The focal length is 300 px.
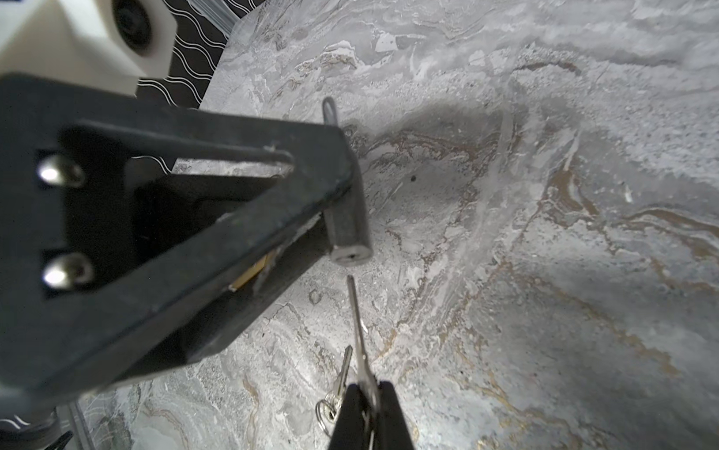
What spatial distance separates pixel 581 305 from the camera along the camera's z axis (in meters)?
0.13

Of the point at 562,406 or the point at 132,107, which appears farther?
the point at 562,406

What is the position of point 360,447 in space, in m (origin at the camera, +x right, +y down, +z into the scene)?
(0.000, 0.048, 0.067)

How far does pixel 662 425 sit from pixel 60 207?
0.635ft

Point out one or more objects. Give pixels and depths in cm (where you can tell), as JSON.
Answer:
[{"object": "silver key", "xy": [356, 322]}, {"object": "ring", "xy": [320, 414]}, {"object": "padlock", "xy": [348, 230], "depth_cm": 7.9}]

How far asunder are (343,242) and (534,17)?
21.9 centimetres

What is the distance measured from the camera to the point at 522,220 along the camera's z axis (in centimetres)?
15.9

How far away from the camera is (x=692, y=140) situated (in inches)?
5.00

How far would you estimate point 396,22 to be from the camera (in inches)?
11.54

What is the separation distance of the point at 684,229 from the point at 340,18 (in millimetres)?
378

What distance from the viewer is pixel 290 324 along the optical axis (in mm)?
242

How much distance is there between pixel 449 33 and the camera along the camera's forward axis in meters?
0.24

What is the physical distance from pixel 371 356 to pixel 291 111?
286 millimetres

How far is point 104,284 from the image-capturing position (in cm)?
6.6

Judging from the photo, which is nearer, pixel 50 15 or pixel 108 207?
pixel 108 207

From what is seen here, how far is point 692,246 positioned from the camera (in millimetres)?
116

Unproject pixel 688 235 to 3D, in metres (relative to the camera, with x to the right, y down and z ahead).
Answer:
(0.136, 0.004, 0.118)

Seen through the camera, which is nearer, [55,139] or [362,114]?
[55,139]
